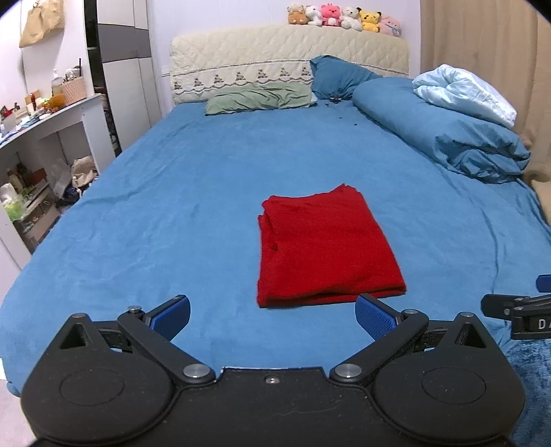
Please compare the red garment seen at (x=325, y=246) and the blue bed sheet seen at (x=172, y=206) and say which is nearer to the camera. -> The red garment.
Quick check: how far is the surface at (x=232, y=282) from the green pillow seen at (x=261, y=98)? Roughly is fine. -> 1213 mm.
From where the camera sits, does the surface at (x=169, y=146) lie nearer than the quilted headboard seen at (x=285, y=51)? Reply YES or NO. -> YES.
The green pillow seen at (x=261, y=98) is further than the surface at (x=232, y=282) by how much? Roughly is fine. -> 872 mm.
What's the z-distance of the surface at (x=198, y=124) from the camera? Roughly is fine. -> 1109 mm.
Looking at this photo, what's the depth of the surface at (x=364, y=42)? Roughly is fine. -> 1321 mm.
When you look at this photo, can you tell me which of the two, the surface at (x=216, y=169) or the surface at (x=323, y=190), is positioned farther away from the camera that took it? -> The surface at (x=216, y=169).
